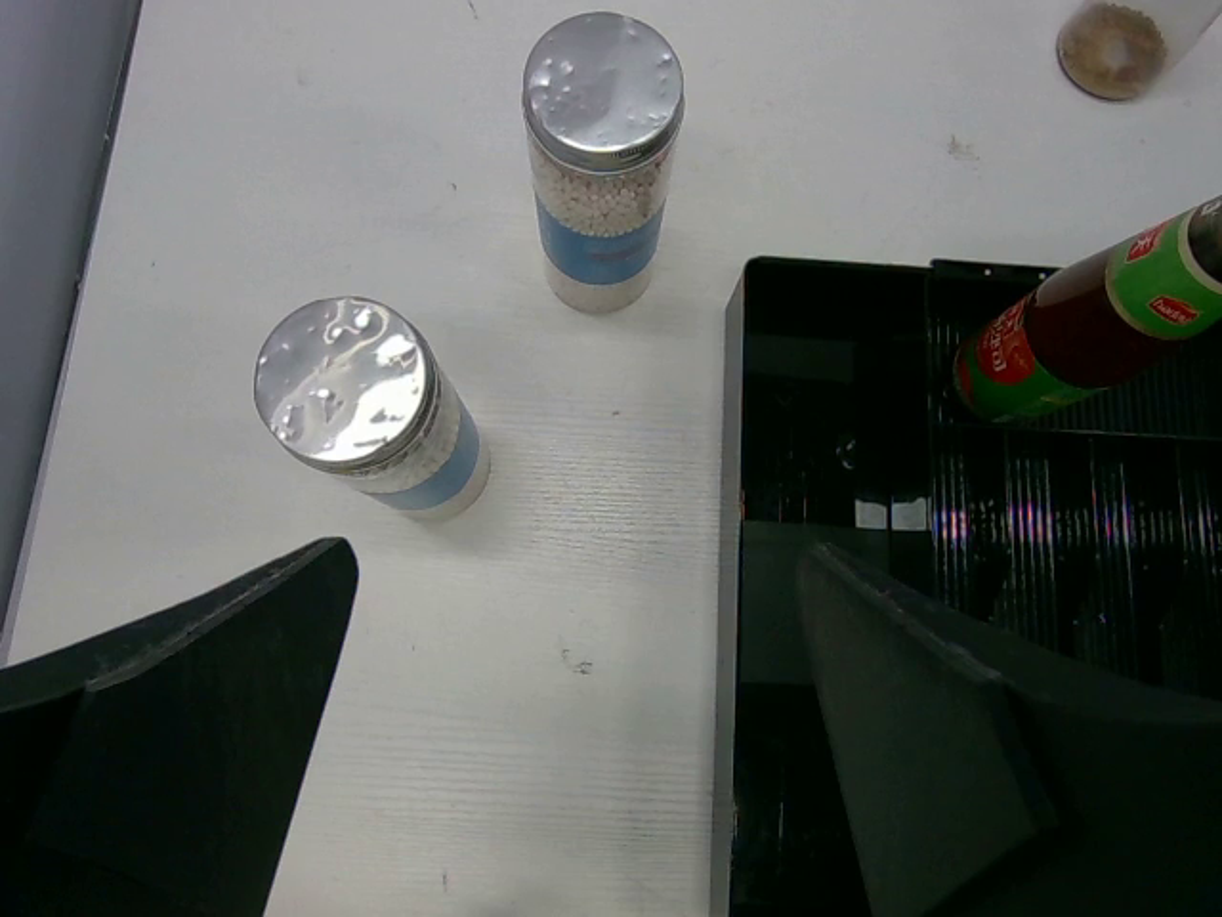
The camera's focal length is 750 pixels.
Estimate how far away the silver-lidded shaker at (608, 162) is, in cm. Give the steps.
Real size ≈ 5.2 cm
Opposite edges: (531, 162), (671, 162)
Size in pixels = 671 − 531 = 140 px
Distance = focal length × real size ÷ size in pixels = 750 × 5.2 ÷ 140 = 27.9 cm
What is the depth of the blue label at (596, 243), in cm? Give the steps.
Real size ≈ 5.2 cm
Opposite edges: (543, 240), (656, 248)
Size in pixels = √((656 − 543)² + (248 − 240)²) = 113 px
Distance = focal length × real size ÷ size in pixels = 750 × 5.2 ÷ 113 = 34.5 cm
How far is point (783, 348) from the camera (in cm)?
39.9
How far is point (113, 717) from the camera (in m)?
0.076
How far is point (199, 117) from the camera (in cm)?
41.9
